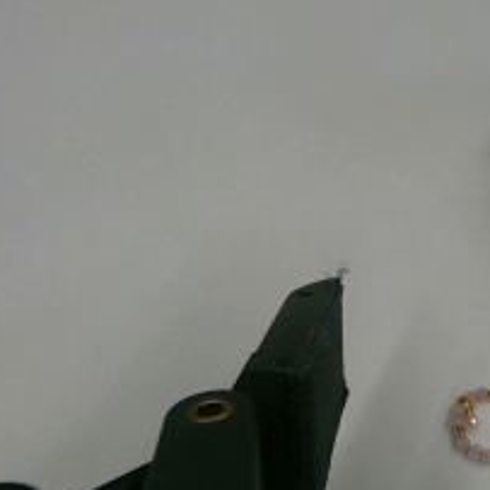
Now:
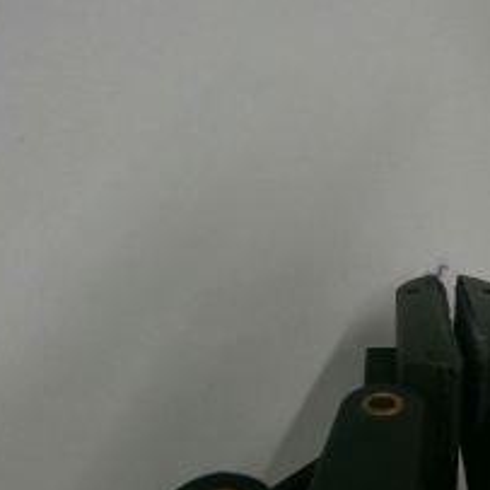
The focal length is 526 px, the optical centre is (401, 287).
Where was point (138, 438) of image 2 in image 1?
hidden
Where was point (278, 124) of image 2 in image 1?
[337, 276]
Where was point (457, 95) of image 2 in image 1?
[454, 258]
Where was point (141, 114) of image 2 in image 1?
[245, 268]
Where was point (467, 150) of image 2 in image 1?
[463, 295]
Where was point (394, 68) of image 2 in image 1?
[412, 239]
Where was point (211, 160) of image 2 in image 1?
hidden
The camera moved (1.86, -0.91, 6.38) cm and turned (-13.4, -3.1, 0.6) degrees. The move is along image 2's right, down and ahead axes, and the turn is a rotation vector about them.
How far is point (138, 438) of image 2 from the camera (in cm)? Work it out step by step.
Match in image 1: hidden, so can't triangulate
Depth ~ 10.4 cm
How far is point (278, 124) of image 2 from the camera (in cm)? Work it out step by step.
Match in image 1: (337, 276)
Lens distortion: small
With the camera's turn undone = (337, 276) rotated by (13.4, 3.1, -0.6) degrees = (363, 151)
Disparity in x = 363 - 278 = 85 px
Pixels from centre = 363 - 401 = -38 px
Depth = (focal length * move right - pixels from centre * move ahead) / disparity = (526 * 1.86 - (-38) * 6.38) / 85 = (978.36 - (-242.44)) / 85 = 1220.8 / 85 = 14.4 cm
